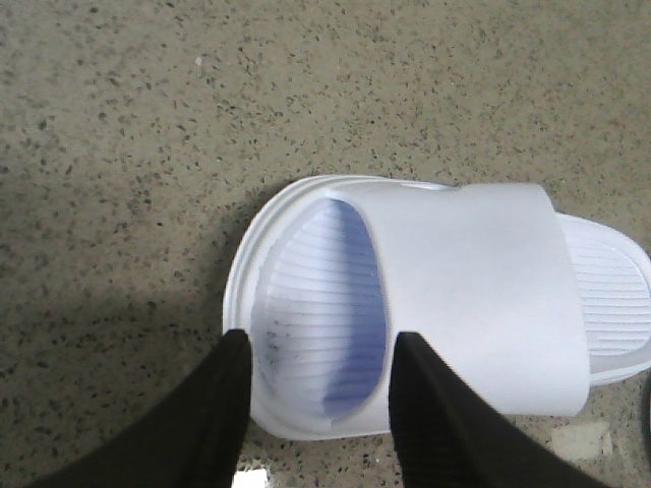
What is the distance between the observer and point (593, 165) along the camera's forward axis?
319 mm

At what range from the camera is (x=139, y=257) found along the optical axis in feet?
0.566

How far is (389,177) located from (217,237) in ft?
0.292

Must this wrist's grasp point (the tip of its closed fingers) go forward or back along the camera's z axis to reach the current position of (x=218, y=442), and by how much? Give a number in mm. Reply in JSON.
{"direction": "back", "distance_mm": 37}

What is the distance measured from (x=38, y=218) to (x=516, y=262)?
0.533 ft

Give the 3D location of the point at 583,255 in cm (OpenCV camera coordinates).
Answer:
(12.4, 1.5, 24.5)

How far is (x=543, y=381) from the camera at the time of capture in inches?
6.87

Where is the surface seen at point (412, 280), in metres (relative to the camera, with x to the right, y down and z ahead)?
(0.029, 0.019, 0.168)

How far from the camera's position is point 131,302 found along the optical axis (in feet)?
0.550

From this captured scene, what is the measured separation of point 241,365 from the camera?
0.314 feet

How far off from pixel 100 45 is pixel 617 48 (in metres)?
0.358

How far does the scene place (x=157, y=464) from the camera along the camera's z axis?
63 millimetres

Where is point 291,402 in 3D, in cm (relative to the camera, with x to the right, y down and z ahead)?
(-1.1, 5.4, 15.4)

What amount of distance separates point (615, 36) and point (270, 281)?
0.354 m

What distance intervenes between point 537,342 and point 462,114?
5.46 inches

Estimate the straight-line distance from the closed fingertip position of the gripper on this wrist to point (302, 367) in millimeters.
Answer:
49

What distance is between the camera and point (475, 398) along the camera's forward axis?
86 mm

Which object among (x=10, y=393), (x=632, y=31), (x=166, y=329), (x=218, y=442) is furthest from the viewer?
(x=632, y=31)

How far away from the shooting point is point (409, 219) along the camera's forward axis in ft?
0.590

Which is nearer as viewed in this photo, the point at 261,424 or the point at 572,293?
the point at 261,424

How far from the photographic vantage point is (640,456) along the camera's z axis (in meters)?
0.269

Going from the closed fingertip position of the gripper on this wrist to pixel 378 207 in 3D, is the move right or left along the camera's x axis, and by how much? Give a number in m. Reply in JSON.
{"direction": "right", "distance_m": 0.019}

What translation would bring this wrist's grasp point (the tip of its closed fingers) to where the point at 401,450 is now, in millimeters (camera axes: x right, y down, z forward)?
(16, 14, -12)

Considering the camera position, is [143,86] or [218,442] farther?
[143,86]

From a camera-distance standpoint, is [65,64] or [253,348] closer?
[253,348]

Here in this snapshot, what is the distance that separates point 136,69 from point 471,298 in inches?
5.84

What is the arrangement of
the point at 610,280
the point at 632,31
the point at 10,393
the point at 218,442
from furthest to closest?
1. the point at 632,31
2. the point at 610,280
3. the point at 10,393
4. the point at 218,442
